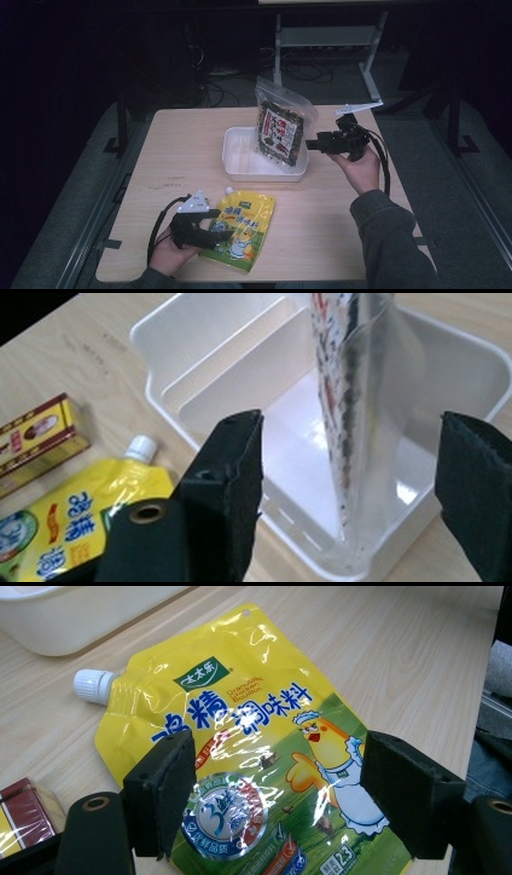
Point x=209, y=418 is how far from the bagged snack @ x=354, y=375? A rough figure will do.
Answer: 19 cm
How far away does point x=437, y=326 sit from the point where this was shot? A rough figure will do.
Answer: 22 cm
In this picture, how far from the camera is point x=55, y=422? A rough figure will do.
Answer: 39 cm
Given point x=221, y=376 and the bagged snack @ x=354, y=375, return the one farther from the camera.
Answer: point x=221, y=376
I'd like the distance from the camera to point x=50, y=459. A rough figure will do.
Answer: 38 cm
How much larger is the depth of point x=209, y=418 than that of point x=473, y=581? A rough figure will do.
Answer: 8 cm
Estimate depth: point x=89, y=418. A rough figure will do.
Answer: 41 cm
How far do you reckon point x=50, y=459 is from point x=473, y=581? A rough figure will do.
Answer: 34 cm
